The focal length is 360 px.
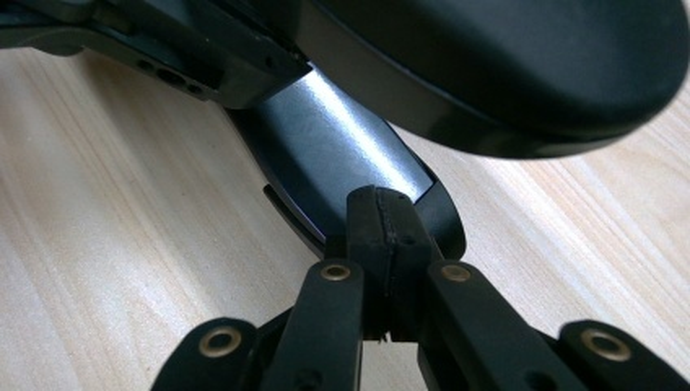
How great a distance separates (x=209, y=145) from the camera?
0.444 feet

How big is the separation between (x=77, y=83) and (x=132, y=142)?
0.035m

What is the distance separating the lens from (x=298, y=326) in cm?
4.8

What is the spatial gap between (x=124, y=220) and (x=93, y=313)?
3.1cm

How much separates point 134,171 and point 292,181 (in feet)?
0.200

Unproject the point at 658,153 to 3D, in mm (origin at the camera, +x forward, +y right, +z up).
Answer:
(155, 138, 18)

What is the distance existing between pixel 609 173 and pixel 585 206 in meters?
0.021

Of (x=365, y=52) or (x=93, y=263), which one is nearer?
(x=365, y=52)

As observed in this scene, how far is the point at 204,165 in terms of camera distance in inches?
5.22

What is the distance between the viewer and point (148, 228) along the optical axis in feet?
0.405

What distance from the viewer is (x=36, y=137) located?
0.426 ft

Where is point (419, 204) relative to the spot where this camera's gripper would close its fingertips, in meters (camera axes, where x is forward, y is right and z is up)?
(0.007, 0.016, 0.003)

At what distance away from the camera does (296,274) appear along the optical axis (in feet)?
0.404

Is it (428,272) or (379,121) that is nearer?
(428,272)

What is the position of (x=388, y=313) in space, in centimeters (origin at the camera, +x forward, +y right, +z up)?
(7.0, 0.9, -2.4)

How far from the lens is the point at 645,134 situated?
0.158m

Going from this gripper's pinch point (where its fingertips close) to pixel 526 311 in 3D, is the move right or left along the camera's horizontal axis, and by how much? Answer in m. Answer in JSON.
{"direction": "right", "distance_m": 0.057}

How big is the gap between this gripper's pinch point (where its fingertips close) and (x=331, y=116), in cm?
4.0

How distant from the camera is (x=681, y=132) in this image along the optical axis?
0.160 metres

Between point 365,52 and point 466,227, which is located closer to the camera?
point 365,52

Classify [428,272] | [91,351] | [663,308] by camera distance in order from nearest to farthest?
[428,272] < [91,351] < [663,308]

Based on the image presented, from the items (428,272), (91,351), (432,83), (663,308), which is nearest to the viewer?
(432,83)

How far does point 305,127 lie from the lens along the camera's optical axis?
124 millimetres

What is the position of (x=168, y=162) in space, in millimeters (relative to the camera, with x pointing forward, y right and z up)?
(132, -66, 12)

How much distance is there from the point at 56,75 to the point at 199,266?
98 millimetres

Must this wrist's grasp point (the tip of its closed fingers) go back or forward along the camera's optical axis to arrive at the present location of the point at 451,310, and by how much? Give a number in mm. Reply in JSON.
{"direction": "back", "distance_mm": 59}

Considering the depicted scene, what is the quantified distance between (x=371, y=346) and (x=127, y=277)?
85mm
